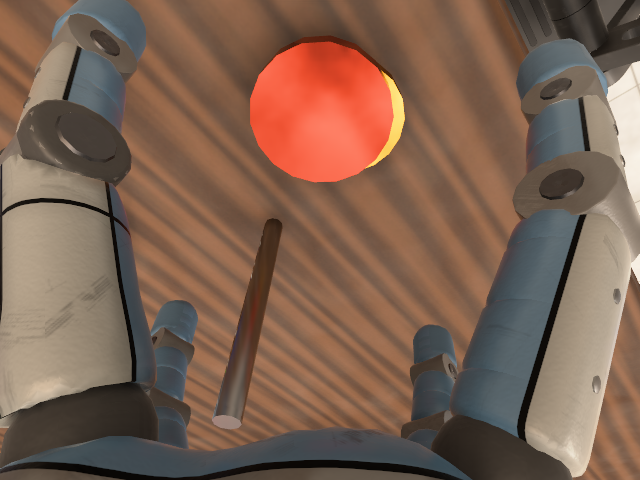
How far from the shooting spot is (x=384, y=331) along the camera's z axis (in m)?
0.323

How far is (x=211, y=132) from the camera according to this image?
21.9cm

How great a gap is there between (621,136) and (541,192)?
3.772 ft

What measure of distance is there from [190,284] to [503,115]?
0.240m

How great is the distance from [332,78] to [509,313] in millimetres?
151

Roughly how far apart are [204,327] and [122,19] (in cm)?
28.3

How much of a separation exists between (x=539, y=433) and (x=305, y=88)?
0.167m

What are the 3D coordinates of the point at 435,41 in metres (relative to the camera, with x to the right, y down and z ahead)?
(0.055, -0.094, 0.184)

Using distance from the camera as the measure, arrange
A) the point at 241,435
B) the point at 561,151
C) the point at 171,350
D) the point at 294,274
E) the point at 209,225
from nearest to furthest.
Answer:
the point at 561,151
the point at 171,350
the point at 209,225
the point at 294,274
the point at 241,435

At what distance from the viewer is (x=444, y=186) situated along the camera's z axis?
9.17 inches

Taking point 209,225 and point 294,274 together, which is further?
point 294,274

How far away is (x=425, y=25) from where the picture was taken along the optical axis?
18.0 centimetres

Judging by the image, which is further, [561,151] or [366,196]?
[366,196]

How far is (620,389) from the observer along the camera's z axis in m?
0.359

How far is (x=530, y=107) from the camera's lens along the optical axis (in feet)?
0.256

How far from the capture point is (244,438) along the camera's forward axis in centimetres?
46.4

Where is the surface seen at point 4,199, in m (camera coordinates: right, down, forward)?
(-0.042, -0.005, 0.052)

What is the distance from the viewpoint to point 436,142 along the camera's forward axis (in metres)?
0.216

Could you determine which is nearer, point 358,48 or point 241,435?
point 358,48

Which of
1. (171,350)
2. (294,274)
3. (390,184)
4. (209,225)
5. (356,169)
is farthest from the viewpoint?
(294,274)

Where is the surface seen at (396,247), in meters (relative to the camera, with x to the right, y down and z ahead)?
(0.052, 0.005, 0.265)

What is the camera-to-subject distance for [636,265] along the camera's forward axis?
1.193m

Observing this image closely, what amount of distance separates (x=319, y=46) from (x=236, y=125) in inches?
2.74
